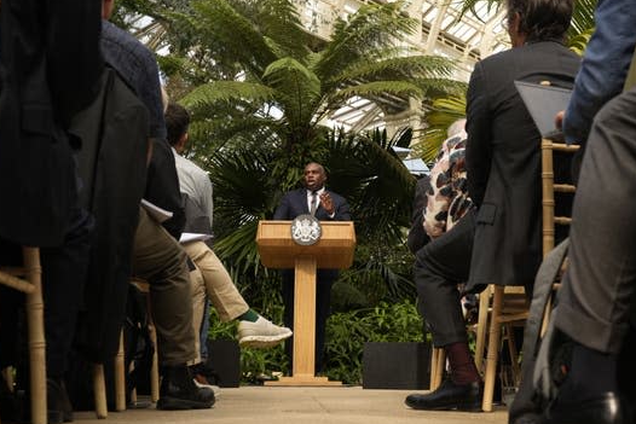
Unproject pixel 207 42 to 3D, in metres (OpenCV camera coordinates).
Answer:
(-1.42, -2.17, 13.71)

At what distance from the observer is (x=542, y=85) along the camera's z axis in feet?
10.3

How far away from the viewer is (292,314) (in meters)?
8.78

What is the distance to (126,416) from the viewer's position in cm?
325

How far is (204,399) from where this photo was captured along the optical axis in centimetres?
371

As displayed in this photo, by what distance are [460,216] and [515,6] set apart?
37.2 inches

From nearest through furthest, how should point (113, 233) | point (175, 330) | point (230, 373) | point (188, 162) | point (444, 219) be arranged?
1. point (113, 233)
2. point (175, 330)
3. point (444, 219)
4. point (188, 162)
5. point (230, 373)

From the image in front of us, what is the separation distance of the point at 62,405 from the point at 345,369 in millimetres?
7445

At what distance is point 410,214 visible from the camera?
40.4ft

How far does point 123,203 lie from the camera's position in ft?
10.1

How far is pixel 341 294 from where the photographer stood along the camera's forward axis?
37.4 ft

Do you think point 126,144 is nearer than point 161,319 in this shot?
Yes

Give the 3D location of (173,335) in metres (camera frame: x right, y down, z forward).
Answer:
(-0.50, 0.42, 3.67)

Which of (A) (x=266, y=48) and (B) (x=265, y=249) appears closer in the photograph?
(B) (x=265, y=249)

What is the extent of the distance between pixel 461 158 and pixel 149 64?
4.73ft

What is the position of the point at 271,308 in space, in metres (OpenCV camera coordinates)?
(-0.49, 1.02, 11.21)

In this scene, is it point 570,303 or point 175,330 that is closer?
point 570,303

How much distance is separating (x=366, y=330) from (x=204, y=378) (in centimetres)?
459

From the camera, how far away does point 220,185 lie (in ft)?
40.5

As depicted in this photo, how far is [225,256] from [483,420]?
849 cm

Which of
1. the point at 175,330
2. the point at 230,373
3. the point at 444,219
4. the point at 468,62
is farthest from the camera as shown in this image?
the point at 468,62

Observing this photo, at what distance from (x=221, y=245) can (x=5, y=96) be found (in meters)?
9.34

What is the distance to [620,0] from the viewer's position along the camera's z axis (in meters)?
2.45
